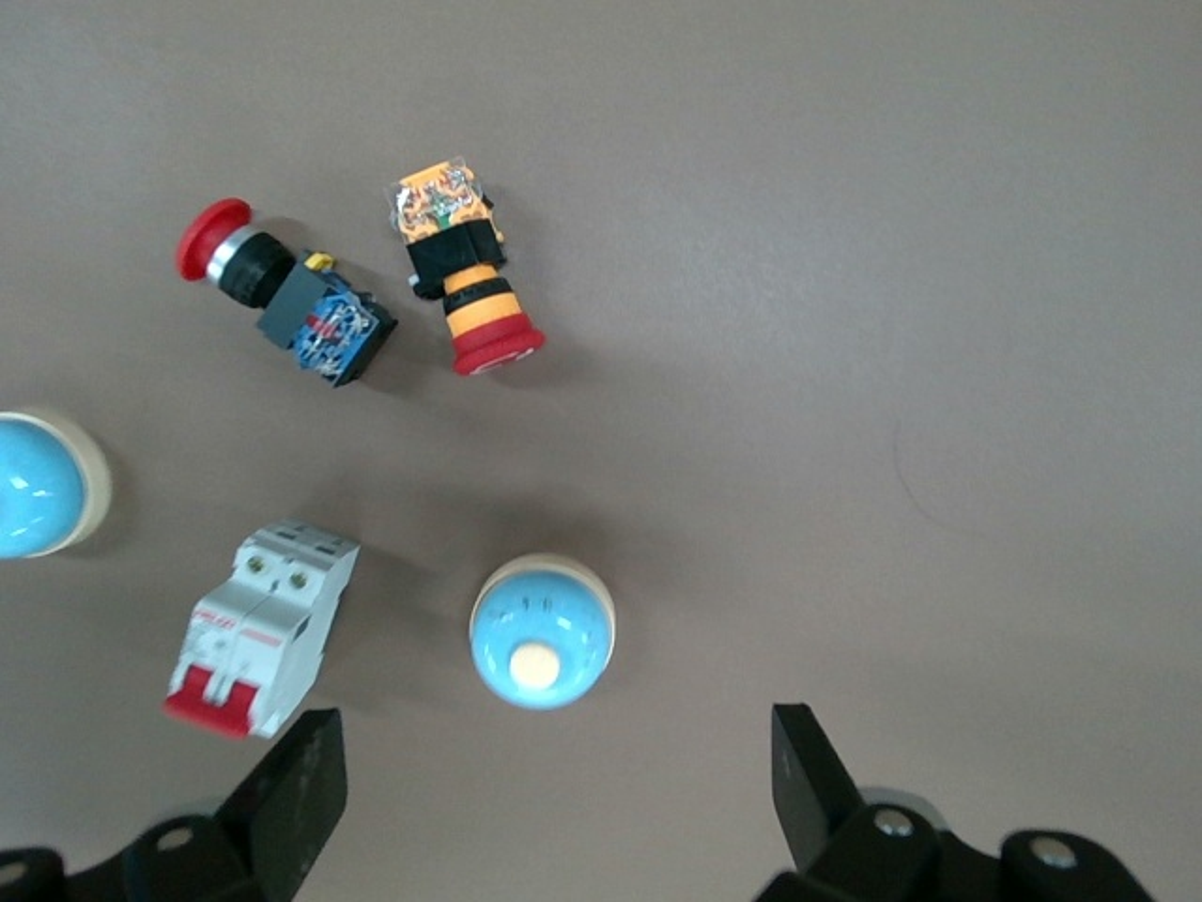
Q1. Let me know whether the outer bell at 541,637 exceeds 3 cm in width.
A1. yes

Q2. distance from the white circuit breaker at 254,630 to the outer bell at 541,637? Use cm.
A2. 10.7 cm

